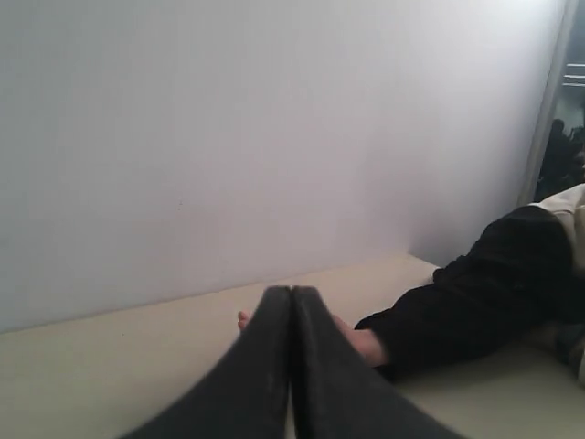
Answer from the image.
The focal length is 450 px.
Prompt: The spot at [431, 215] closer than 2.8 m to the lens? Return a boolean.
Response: True

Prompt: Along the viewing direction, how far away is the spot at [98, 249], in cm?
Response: 64.1 cm, roughly.

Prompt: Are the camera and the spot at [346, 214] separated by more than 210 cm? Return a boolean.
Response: False

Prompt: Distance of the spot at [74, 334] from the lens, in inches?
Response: Looks like 24.3 in.

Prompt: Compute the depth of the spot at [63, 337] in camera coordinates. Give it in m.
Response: I'd estimate 0.606 m.

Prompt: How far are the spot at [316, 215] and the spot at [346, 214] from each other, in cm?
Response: The distance is about 8.9 cm.

